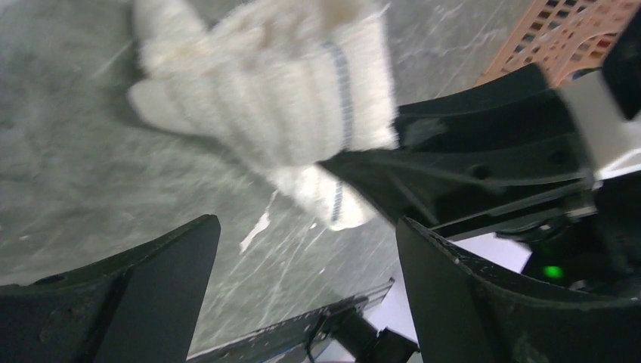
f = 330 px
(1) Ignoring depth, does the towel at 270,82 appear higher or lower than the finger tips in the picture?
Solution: In the picture, the towel at 270,82 appears higher than the finger tips.
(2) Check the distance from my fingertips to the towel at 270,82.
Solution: About 6.3 cm from the towel at 270,82.
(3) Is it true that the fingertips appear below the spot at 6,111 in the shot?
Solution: Yes.
